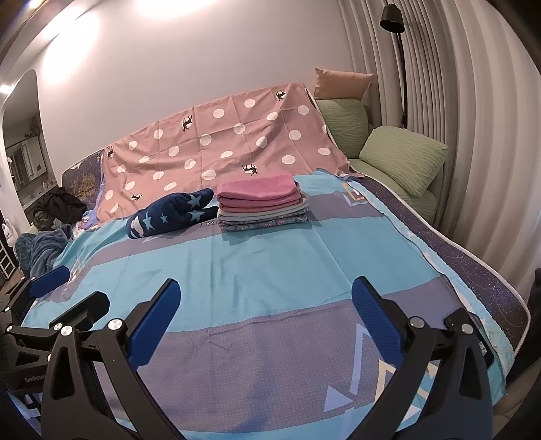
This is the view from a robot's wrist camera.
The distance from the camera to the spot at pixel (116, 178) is 1.056 meters.
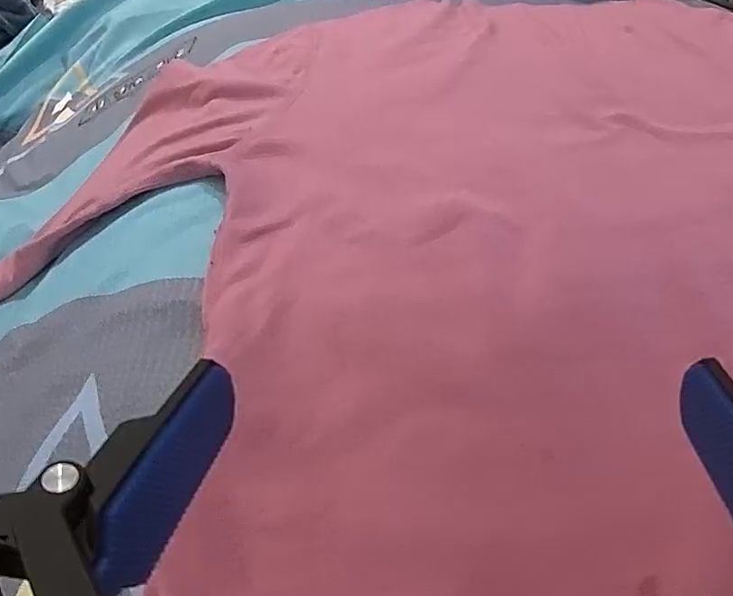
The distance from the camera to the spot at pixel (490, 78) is 0.310 meters.
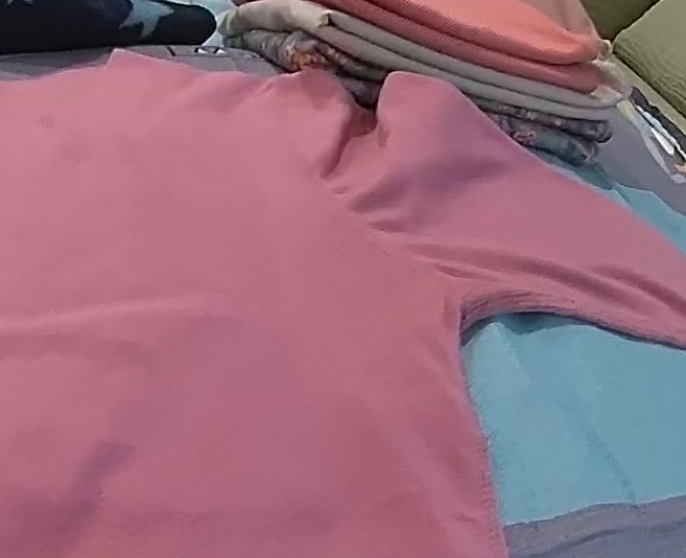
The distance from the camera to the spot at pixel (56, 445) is 0.155 meters.
